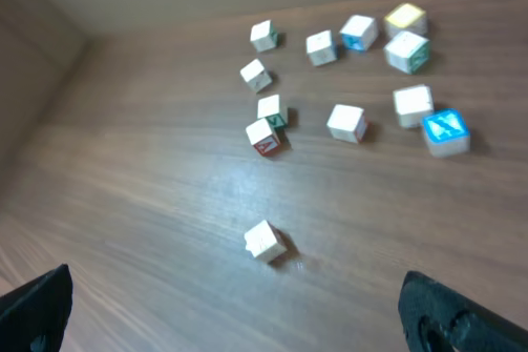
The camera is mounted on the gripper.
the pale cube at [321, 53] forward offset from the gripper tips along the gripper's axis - 40.3 centimetres.
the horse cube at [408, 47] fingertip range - 38.2 centimetres.
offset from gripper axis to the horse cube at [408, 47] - 19.2 centimetres right, 3.0 centimetres up.
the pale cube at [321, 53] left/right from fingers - 11.2 centimetres right.
